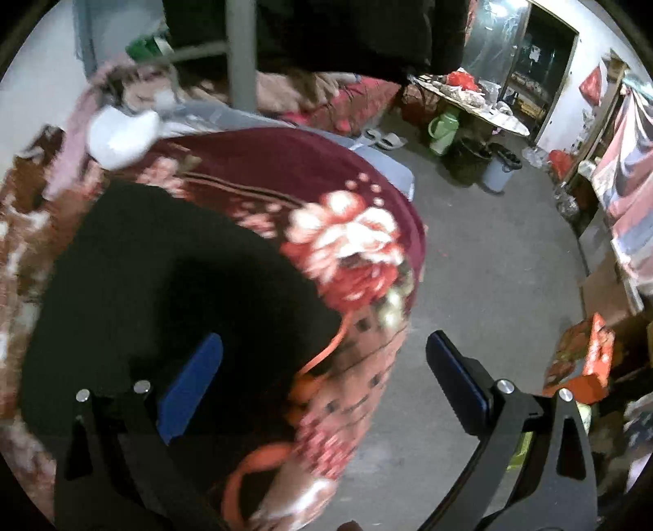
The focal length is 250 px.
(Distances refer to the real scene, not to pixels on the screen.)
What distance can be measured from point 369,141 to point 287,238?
1.59m

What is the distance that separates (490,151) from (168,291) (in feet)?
6.10

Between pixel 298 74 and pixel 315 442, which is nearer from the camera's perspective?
pixel 315 442

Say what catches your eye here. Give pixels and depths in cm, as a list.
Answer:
- garment (172, 278): 14.9 cm

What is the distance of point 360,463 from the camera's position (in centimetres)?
60.4

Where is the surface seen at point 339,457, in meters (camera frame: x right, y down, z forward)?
(0.013, 0.184, 0.188)

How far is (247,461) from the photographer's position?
112 millimetres

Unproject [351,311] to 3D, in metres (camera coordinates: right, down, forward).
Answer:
(0.022, 0.041, 0.220)

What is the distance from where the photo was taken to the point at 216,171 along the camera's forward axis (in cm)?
27.0

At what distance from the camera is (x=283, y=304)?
0.16 m

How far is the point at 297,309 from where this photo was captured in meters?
0.16

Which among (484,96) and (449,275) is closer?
(449,275)

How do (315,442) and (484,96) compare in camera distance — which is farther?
(484,96)

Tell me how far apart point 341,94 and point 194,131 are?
1.444ft

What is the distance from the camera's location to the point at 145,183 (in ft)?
1.03

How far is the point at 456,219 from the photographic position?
1.24m

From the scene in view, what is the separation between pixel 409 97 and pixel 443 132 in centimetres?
57.4

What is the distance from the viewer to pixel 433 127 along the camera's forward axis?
147.1cm
